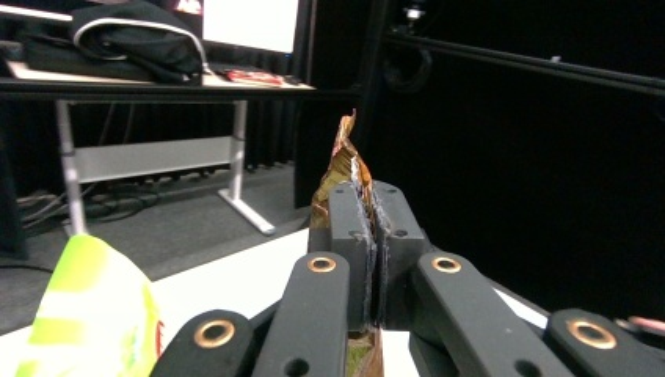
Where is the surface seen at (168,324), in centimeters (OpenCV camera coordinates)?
(-18.4, 15.2, 38.1)

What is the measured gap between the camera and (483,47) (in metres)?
1.235

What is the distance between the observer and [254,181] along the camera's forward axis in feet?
7.507

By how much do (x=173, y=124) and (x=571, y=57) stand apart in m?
1.702

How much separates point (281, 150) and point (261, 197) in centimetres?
54.7

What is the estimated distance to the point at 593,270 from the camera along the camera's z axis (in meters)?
1.104

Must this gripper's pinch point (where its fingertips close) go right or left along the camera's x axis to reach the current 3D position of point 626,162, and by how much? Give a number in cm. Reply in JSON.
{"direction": "right", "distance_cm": 86.0}

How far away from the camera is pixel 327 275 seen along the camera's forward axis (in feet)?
0.219

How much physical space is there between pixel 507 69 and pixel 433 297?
1343 millimetres

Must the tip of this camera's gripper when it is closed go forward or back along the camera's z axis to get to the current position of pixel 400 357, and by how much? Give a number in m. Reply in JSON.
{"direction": "forward", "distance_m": 0.266}

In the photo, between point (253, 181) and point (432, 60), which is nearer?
point (432, 60)

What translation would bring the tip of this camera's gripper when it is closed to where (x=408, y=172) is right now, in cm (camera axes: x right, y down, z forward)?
(33.6, -8.4, 143.4)

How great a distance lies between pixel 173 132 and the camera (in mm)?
1744

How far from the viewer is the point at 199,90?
1046mm

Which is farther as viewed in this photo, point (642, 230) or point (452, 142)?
point (452, 142)

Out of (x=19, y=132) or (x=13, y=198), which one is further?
(x=19, y=132)

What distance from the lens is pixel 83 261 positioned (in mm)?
198

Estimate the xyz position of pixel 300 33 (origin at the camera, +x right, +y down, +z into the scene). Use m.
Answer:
(-0.168, -0.812, 1.781)

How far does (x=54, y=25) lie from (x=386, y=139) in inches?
52.04

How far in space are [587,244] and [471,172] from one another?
44.5 cm

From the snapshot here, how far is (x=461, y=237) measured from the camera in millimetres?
1420

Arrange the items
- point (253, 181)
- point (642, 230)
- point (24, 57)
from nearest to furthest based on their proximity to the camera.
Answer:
1. point (24, 57)
2. point (642, 230)
3. point (253, 181)

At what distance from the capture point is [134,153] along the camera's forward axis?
5.078 ft

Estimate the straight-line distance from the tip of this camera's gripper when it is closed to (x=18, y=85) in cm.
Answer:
97.2

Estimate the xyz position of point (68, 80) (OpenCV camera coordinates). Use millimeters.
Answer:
(-649, -265, 829)

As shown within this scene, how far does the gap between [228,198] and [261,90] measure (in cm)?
91.8

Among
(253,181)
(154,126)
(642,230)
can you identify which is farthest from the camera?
(253,181)
